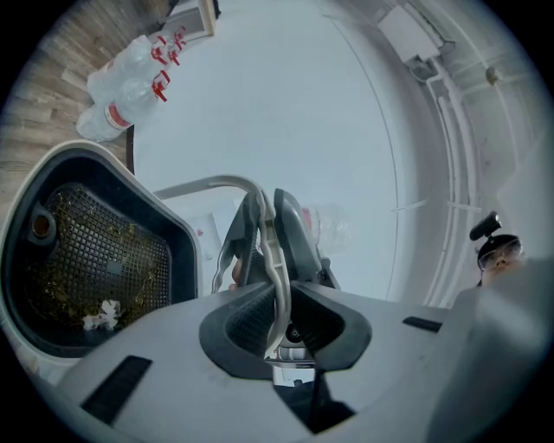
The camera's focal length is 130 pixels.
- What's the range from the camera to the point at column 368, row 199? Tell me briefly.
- 918 millimeters from the camera.
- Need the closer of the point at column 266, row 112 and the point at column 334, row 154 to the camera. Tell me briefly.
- The point at column 266, row 112, by the look of it.
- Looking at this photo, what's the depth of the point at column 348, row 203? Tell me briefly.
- 886 millimeters.
